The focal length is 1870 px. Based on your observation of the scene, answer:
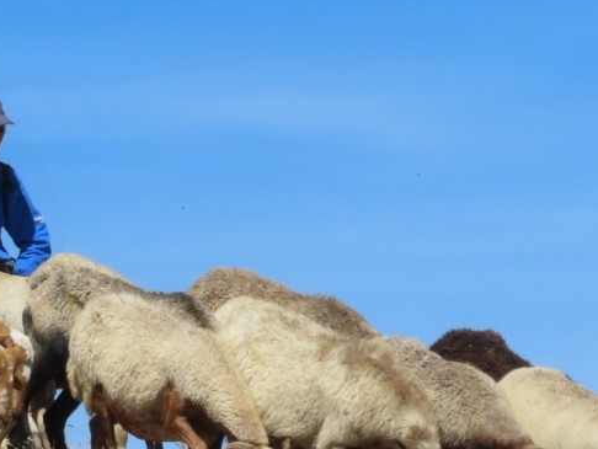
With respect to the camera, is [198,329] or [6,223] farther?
[6,223]

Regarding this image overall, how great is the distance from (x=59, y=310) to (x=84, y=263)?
1.90 metres

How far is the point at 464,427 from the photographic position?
1654 centimetres

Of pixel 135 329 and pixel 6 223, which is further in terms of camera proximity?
pixel 6 223

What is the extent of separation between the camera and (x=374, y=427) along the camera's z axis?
51.7ft

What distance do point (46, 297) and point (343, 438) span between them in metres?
2.96

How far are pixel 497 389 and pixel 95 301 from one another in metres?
3.88

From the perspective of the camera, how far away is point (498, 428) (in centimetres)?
1658

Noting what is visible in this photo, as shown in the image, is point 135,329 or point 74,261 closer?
point 135,329

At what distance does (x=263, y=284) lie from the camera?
18.8 meters

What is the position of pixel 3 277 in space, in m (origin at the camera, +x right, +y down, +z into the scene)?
(-2.88, 0.52, 18.16)

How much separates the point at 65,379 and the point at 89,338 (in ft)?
3.95

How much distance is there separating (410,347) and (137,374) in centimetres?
318

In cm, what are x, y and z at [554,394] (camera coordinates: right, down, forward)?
(242, 161, 1775)

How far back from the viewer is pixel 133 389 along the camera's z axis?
15.1 metres

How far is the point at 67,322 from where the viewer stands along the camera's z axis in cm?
1632

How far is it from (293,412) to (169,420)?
1218mm

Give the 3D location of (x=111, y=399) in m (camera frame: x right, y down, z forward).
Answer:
(-1.53, 1.42, 15.24)

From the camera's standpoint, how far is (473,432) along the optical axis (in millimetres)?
16543

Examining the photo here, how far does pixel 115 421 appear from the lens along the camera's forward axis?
15.5 metres

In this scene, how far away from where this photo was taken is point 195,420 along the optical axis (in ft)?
50.2
